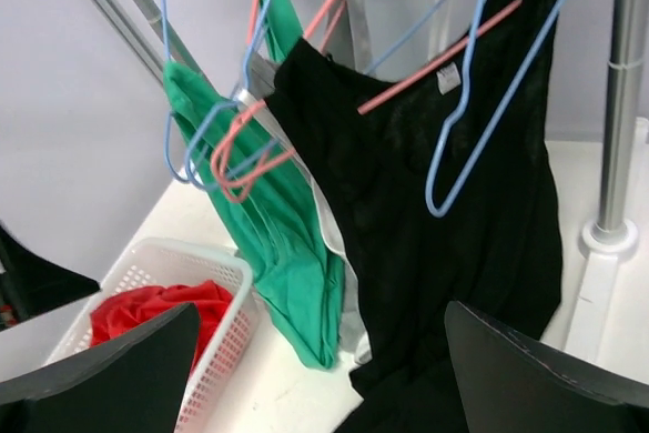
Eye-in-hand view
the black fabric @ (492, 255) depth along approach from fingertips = 8.5 inches
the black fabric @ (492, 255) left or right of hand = Right
